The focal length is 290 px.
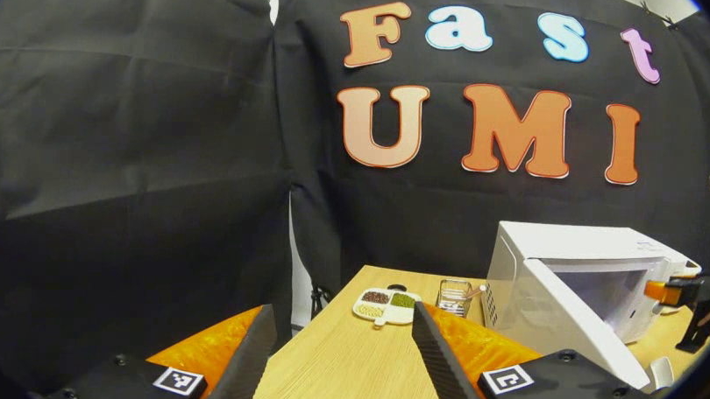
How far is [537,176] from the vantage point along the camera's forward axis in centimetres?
75.4

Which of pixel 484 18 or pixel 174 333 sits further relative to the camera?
pixel 484 18

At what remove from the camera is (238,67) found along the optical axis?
2.707 feet

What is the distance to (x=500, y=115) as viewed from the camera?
0.758m

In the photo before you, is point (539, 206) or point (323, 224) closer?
point (539, 206)

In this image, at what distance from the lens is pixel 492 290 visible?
22.29 inches

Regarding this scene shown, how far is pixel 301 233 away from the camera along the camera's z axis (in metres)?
1.128

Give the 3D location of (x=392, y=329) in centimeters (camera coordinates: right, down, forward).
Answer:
(8.5, 32.6, 55.6)

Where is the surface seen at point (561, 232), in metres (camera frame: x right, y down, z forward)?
(0.462, 0.086, 0.500)

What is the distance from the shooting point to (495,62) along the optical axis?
2.427 ft

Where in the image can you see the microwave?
[590,246]

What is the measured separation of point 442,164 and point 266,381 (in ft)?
2.645

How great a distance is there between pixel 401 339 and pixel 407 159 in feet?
2.033

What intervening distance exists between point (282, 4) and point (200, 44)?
0.592m

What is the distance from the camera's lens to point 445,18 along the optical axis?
766 mm

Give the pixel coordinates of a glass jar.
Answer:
(454, 297)

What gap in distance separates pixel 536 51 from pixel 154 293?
4.639 feet

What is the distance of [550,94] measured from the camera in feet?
2.254

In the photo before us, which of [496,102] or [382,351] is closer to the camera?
[382,351]
